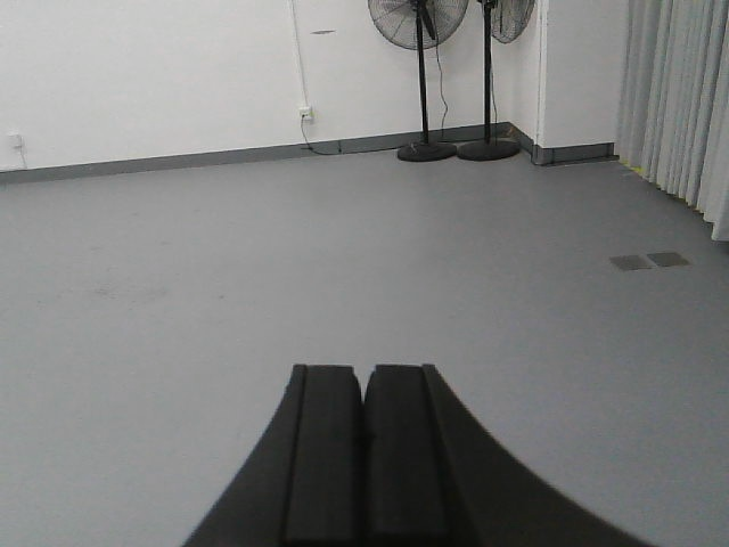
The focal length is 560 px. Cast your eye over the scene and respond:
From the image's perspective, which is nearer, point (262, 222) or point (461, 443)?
point (461, 443)

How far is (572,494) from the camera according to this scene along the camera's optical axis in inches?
45.98

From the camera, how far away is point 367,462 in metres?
0.105

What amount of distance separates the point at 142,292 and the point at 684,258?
2032 mm

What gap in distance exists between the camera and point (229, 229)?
2802 mm

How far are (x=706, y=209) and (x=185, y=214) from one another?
8.043 ft

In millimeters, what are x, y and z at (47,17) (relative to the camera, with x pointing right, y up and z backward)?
(-1989, 1500, -3607)

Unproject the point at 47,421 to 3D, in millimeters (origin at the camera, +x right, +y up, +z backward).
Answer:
(-866, -457, -1573)

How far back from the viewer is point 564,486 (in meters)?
1.189

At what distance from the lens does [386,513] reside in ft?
0.306

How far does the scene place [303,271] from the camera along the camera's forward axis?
7.462 feet

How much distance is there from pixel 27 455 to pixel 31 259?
1521 mm

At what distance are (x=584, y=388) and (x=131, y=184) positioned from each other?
323.9cm

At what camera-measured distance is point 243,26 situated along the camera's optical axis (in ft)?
11.952

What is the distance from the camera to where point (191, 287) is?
2.241 meters

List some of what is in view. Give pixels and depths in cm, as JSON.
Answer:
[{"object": "white wall", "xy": [171, 68], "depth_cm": 375.9}, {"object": "wall socket", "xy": [304, 113], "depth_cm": 388.0}]

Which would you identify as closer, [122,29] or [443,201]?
[443,201]

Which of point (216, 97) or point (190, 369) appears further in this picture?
point (216, 97)
